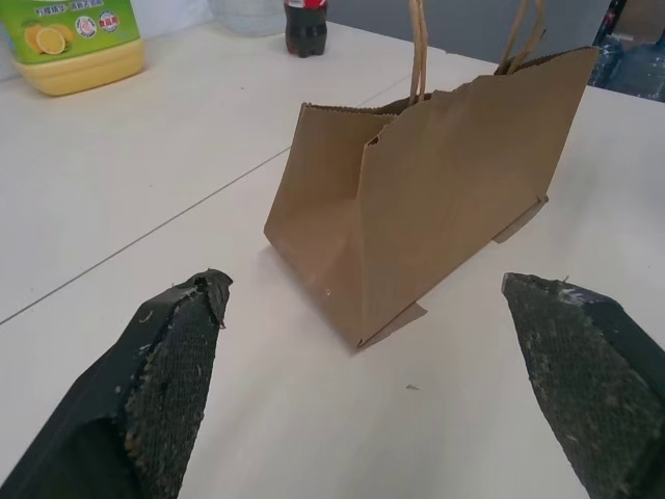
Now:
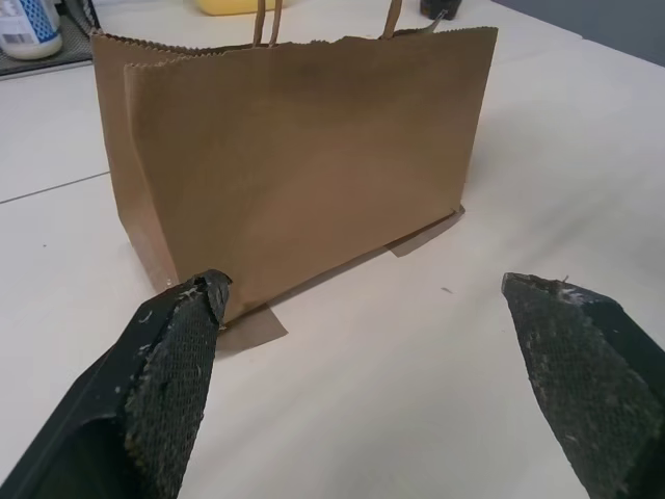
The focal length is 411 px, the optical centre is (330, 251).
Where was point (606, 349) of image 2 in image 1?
on the gripper
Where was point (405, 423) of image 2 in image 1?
out of view
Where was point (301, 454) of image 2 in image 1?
out of view
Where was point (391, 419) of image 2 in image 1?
out of view
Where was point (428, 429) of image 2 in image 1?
out of view
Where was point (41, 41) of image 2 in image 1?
out of view
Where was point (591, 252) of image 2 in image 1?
hidden
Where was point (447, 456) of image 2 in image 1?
out of view
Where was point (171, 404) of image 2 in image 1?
on the gripper
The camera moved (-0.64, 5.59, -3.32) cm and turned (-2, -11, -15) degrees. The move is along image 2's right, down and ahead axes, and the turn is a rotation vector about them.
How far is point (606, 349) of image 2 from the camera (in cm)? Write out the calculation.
In image 1: it moves with the camera, so can't triangulate
Estimated depth: about 6.6 cm
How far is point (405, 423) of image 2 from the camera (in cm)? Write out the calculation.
In image 1: out of view, so can't triangulate
Estimated depth: about 19.0 cm
